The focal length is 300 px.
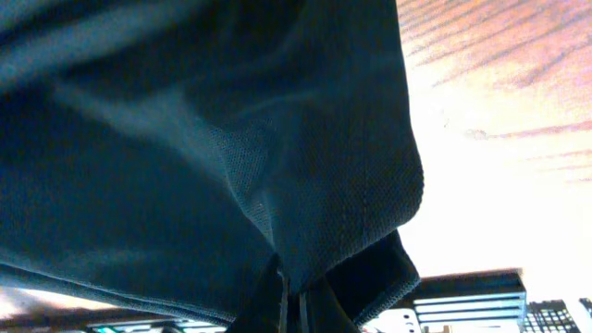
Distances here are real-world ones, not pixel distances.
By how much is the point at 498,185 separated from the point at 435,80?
106 mm

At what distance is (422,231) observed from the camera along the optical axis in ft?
0.89

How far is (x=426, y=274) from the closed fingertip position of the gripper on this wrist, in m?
0.27

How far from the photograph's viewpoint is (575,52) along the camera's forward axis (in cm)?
16.4

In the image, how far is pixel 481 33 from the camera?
6.42 inches

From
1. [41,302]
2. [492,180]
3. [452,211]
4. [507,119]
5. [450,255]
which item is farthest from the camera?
[41,302]

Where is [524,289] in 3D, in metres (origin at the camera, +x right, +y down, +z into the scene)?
(0.222, 0.119, 0.285)

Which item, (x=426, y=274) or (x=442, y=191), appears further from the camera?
(x=426, y=274)

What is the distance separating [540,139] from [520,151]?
0.01m

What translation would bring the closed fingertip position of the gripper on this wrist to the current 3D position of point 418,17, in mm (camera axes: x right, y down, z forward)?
(68, -115, 67)

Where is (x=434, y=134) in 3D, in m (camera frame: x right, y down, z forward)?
(0.097, -0.021, 0.206)

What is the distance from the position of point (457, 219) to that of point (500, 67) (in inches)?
5.28

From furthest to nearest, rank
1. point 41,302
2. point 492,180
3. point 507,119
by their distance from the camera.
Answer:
point 41,302
point 492,180
point 507,119

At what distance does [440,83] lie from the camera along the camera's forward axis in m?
0.18

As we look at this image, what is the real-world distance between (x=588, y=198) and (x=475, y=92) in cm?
13.7

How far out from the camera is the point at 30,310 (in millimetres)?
507

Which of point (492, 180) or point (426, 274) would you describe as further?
point (426, 274)

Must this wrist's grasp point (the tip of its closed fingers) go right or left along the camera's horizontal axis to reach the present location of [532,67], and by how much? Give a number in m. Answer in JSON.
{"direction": "right", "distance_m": 0.138}

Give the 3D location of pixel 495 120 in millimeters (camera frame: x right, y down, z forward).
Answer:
(132, -29, 194)

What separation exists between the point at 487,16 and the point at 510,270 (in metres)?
0.25

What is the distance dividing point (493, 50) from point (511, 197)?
12.5cm

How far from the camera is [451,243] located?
27.5 centimetres

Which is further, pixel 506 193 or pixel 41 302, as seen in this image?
pixel 41 302

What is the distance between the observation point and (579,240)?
0.25m

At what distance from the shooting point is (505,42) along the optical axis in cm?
16.4

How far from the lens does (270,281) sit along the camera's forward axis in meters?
0.07

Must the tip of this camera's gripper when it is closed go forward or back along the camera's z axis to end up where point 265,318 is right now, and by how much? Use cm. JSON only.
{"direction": "back", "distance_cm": 3.8}
